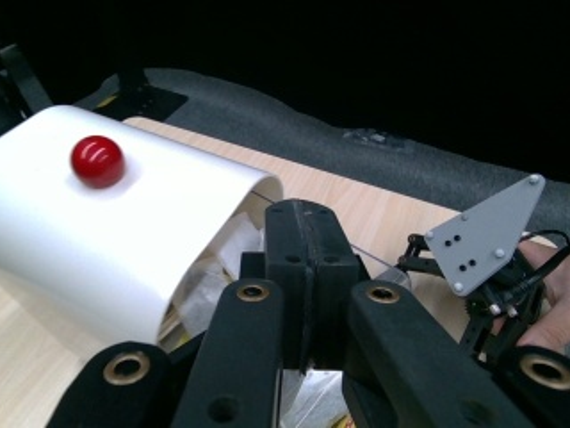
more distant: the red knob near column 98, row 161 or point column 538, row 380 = red knob near column 98, row 161
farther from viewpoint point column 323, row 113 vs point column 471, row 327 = point column 323, row 113
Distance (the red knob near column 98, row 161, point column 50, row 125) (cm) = 7
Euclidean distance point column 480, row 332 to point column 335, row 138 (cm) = 129
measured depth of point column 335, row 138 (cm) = 153
